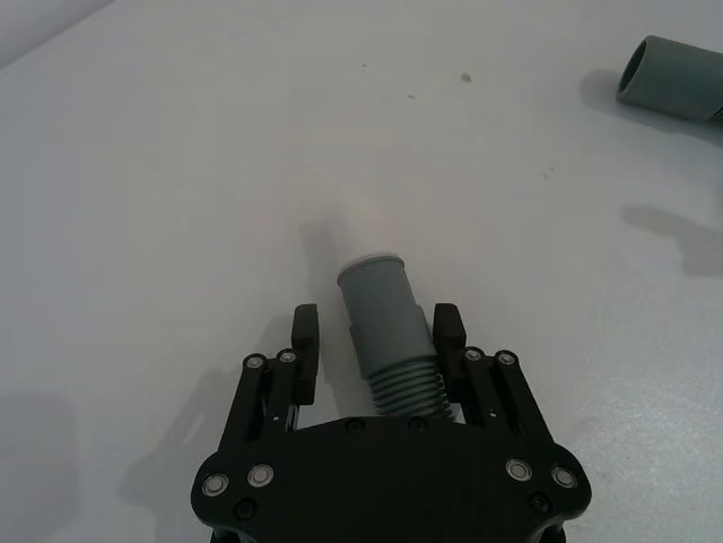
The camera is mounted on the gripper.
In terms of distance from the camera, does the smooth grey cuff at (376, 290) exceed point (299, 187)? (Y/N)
N

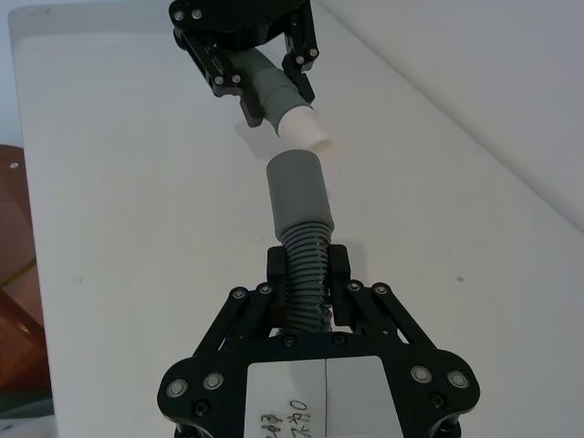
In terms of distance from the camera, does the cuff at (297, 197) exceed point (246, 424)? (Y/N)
Y

